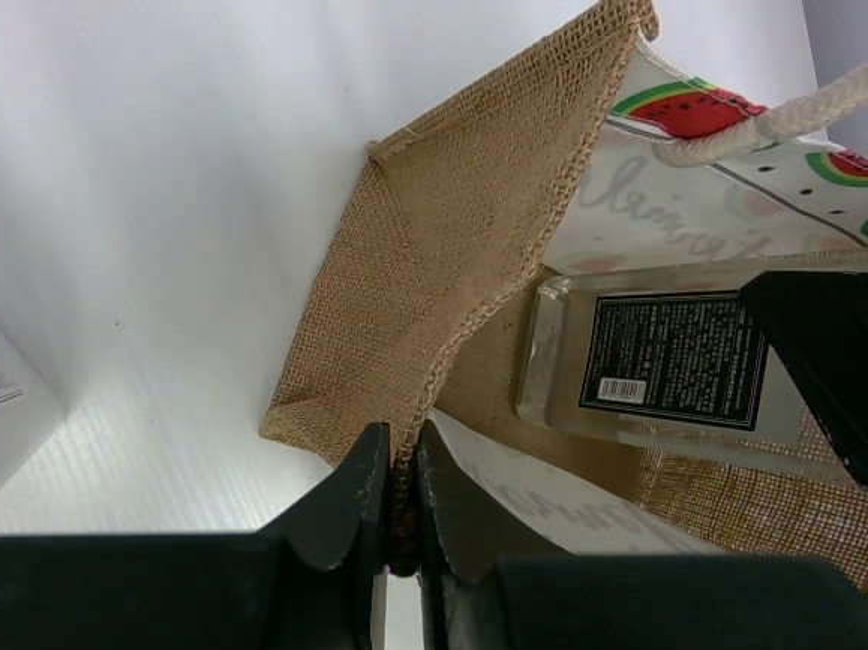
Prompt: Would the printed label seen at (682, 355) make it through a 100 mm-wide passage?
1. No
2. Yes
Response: 2. Yes

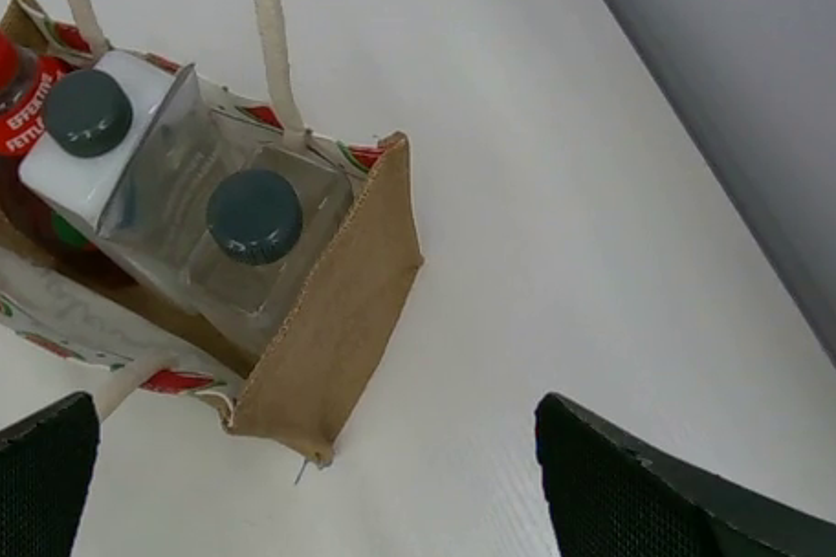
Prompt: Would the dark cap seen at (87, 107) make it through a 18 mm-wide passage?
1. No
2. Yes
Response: 1. No

